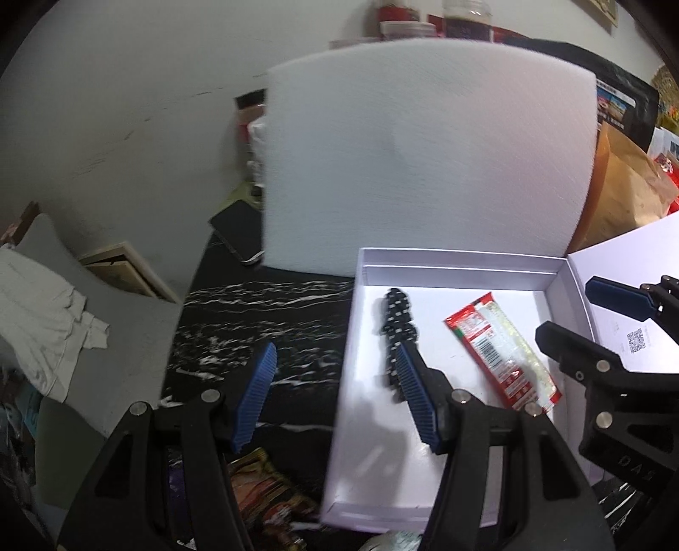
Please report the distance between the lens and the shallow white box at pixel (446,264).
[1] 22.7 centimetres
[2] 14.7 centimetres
1
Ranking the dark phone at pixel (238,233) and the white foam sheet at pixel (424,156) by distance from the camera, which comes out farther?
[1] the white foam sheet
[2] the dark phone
2
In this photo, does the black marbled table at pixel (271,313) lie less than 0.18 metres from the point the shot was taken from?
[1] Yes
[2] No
2
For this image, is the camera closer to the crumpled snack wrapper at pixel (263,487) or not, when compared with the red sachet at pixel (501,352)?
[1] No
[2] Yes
2
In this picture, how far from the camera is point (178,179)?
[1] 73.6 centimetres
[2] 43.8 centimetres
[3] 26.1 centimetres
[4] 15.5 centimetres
2
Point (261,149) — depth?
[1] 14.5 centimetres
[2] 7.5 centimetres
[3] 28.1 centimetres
3
